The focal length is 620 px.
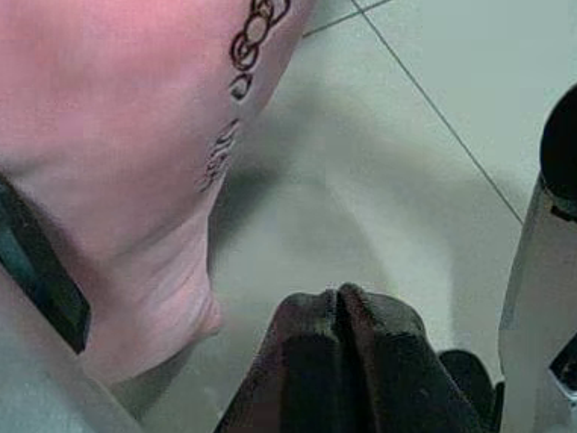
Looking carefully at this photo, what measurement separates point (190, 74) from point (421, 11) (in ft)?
1.917

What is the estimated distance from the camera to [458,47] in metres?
0.742

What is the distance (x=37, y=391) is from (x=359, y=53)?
0.632 meters

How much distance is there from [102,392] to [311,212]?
484 mm

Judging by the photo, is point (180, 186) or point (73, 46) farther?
point (180, 186)

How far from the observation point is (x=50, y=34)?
190mm

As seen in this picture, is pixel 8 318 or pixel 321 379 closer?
pixel 321 379

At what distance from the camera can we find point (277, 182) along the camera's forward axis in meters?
0.604

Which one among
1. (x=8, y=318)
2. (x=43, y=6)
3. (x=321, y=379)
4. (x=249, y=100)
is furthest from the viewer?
(x=249, y=100)

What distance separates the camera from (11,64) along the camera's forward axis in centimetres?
18.9

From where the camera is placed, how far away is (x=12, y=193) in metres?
0.205

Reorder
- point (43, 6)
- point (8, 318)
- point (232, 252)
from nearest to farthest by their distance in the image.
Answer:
point (8, 318) < point (43, 6) < point (232, 252)

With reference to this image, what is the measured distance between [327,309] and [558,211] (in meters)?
0.334

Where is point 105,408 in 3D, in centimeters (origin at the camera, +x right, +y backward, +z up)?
(-3.6, -11.8, -3.8)

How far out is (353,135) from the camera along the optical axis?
0.653 meters

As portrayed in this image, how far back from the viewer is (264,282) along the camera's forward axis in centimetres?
56.3

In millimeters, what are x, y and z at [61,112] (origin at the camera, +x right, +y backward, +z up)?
(-76, -209, 34)

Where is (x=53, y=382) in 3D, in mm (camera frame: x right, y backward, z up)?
(-46, -118, -33)

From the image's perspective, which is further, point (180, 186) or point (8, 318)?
point (180, 186)

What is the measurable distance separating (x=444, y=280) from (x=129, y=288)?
0.377 m

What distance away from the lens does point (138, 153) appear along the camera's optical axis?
9.51 inches

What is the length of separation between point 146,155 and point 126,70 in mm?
42

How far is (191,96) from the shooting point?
0.772 ft
